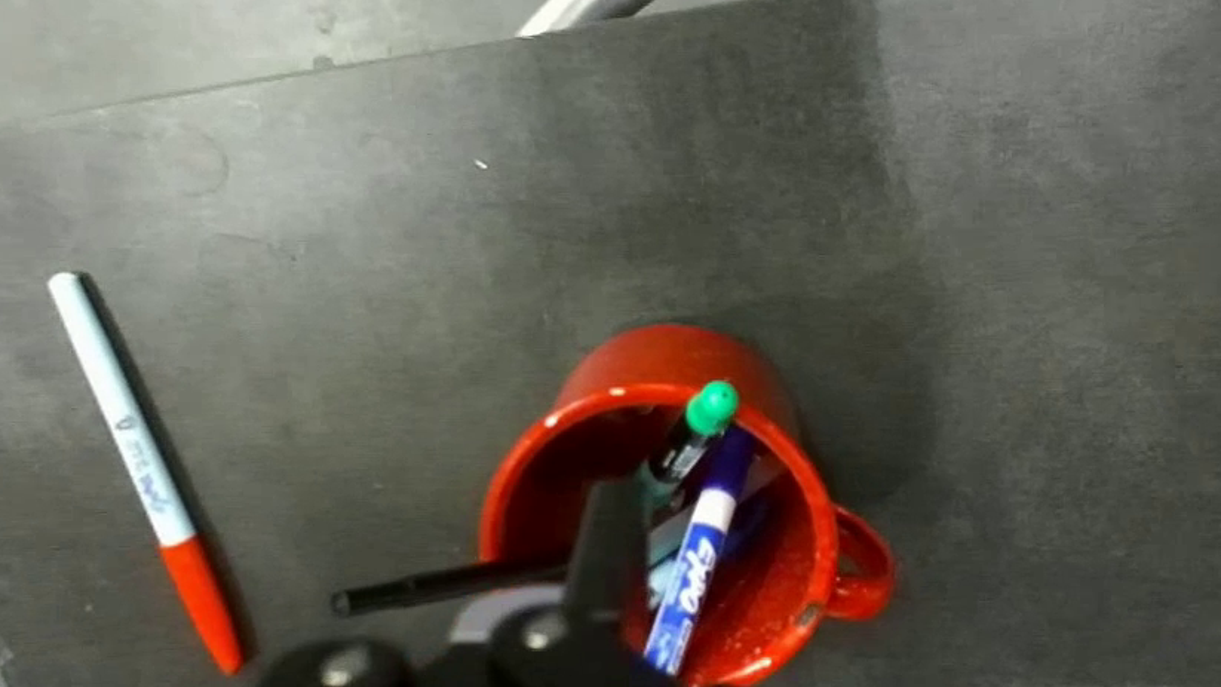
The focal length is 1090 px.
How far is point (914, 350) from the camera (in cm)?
34.5
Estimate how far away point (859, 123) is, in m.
0.323
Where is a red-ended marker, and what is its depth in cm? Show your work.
Location: (177, 537)
Edge pixels: (63, 274), (234, 672)
Span in the image = √((234 − 63)² + (672 − 274)²) = 433 px
True span ≈ 14.3 cm
Depth = focal length × true span ÷ span in the image = 1090 × 14.3 ÷ 433 = 36.0 cm
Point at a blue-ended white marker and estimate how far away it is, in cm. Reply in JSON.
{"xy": [718, 503], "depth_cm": 30.7}
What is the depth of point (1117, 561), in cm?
36.8
